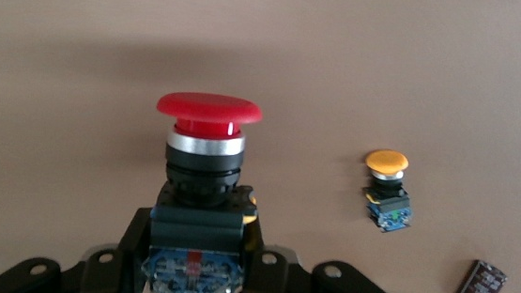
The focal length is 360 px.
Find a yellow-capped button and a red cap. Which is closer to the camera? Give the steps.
Yellow-capped button: pixel (388, 162), depth ~ 36.6 cm
Red cap: pixel (206, 115), depth ~ 12.8 cm
Comparison: 12.8 < 36.6
Closer to the camera: red cap
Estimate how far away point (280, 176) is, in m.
0.38
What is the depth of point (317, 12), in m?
0.34
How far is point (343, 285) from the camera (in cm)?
10.2
